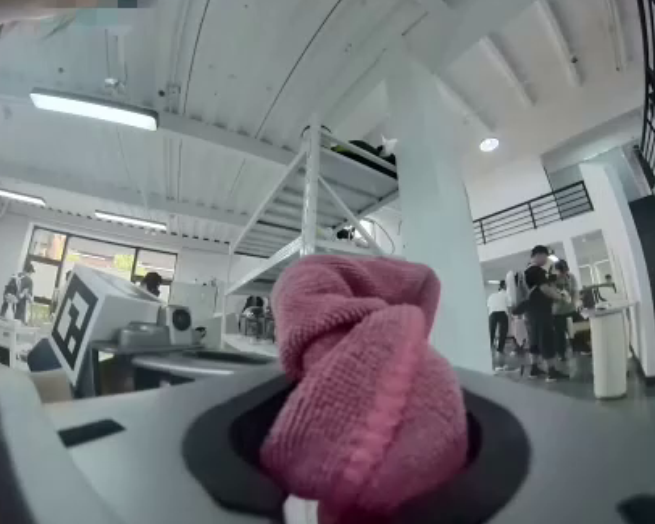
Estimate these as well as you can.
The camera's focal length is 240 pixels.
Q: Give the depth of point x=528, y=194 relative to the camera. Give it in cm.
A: about 493.2 cm
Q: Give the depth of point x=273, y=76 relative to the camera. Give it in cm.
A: about 155.5 cm
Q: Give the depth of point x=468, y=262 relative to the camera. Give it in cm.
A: about 92.0 cm
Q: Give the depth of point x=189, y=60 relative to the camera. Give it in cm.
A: about 136.0 cm
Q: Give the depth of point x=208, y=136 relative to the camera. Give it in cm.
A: about 203.3 cm
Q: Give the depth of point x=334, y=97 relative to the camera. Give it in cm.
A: about 173.8 cm
